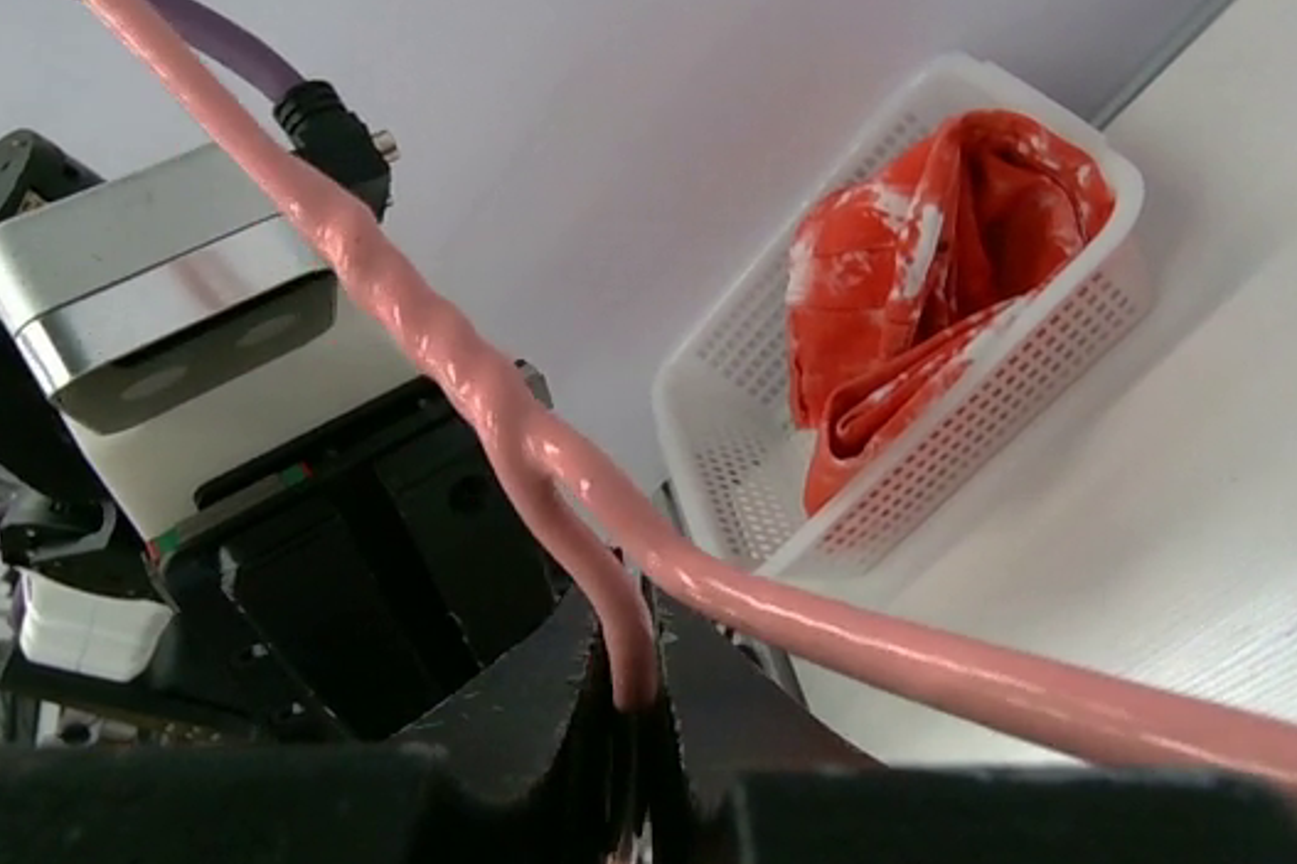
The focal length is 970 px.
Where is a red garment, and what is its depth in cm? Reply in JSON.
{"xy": [916, 259], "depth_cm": 56.0}
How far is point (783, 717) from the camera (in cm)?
8.3
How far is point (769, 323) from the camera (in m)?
0.78
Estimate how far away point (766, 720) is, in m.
0.08
